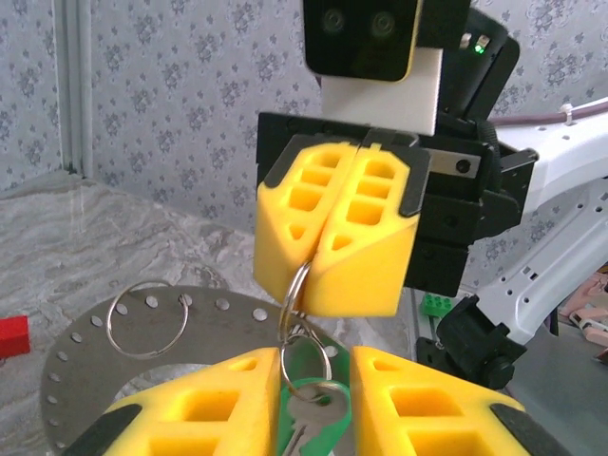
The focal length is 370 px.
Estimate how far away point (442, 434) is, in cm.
5.8
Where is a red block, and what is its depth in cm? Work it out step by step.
Location: (11, 334)
Edges: (15, 315), (15, 355)
Apparent size = 355 - 315 = 40 px
Real size ≈ 4.1 cm
Distance from the camera = focal length * real size / apparent size = 370 * 4.1 / 40 = 37.9 cm
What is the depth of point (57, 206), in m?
0.630
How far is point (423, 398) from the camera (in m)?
0.071
